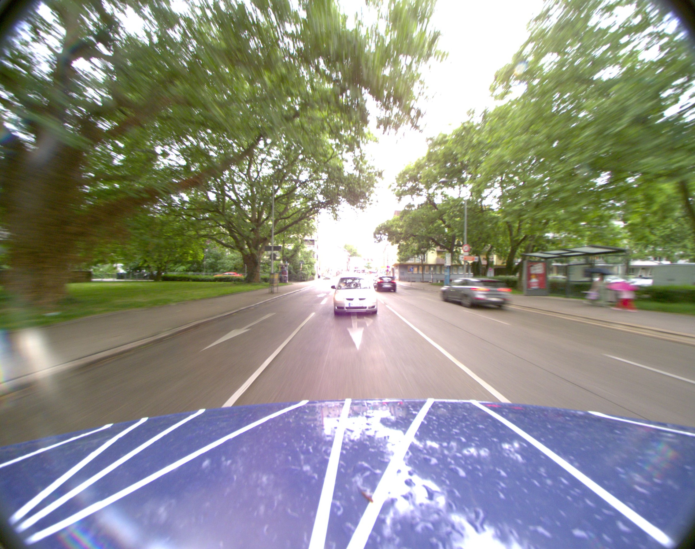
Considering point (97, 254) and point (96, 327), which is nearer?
point (96, 327)

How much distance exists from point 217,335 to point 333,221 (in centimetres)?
2811

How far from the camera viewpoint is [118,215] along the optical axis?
834cm

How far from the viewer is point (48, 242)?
7419 mm

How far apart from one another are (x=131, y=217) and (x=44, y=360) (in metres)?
6.01

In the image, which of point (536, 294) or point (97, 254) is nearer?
point (97, 254)

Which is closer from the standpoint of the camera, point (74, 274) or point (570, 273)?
point (74, 274)

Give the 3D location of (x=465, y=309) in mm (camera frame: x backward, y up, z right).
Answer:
(-11653, -1535, 5591)

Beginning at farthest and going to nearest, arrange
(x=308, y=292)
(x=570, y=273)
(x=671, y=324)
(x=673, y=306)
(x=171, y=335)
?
(x=308, y=292) > (x=570, y=273) > (x=673, y=306) > (x=671, y=324) > (x=171, y=335)

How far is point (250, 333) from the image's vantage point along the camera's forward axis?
23.6 feet

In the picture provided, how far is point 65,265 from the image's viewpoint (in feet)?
26.3

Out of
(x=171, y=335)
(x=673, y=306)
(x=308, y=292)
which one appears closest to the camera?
(x=171, y=335)

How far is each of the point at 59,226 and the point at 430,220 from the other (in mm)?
28620

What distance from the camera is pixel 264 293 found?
1856cm

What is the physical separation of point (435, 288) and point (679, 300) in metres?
17.2

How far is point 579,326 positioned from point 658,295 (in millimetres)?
8069

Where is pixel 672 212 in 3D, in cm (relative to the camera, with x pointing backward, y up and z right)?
(-1963, 517, 2599)

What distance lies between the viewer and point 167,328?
7220 mm

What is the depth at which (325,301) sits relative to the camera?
15082 mm

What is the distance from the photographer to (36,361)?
449 cm

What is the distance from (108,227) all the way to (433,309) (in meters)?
12.9

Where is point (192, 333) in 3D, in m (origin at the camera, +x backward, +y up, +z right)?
(-7.34, -1.70, -4.71)

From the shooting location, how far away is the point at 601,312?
9.90 meters
